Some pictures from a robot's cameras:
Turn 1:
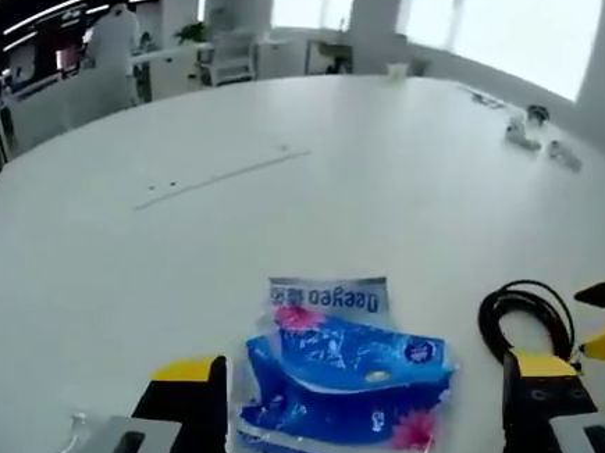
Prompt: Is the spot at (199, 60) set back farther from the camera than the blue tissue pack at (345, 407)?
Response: Yes

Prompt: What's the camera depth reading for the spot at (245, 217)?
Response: About 34 cm

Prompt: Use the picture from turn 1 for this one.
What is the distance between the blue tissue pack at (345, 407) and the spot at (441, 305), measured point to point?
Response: About 15 cm

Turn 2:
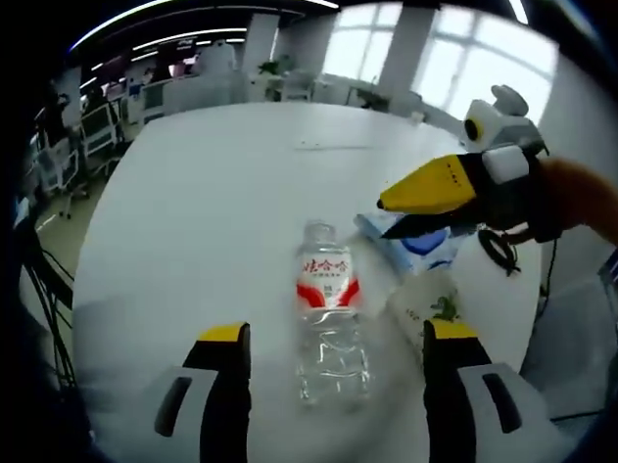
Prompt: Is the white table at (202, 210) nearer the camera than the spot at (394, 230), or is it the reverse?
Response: The spot at (394, 230)

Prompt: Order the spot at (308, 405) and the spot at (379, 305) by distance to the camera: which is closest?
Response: The spot at (308, 405)

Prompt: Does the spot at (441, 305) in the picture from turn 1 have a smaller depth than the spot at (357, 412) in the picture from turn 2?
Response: No

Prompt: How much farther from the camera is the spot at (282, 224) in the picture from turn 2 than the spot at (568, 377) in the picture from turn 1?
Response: 20 cm

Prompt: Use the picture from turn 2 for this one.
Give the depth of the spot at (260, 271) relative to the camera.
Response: About 20 cm

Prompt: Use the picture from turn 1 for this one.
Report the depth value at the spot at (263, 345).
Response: About 18 cm

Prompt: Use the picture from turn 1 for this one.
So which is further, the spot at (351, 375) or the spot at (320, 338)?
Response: The spot at (320, 338)

